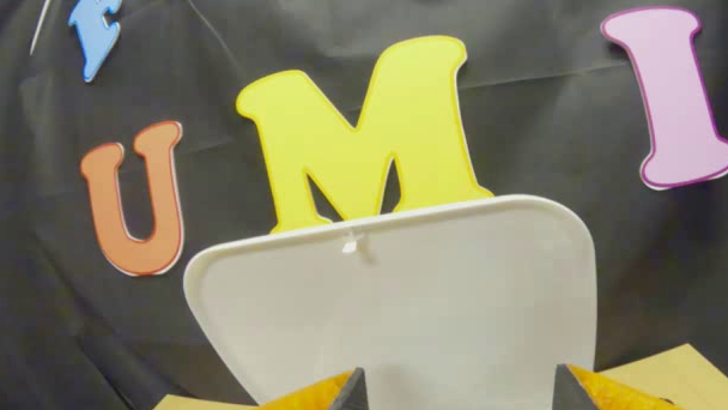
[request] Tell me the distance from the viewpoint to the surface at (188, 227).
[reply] about 0.616 m
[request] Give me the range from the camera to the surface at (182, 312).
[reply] about 0.649 m
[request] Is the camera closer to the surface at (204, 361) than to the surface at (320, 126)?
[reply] no
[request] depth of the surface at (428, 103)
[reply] about 0.492 m
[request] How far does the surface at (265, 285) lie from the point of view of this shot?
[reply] about 0.154 m
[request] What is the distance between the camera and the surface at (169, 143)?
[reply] about 0.607 m
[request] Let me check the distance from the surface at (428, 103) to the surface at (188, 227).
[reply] about 0.455 m
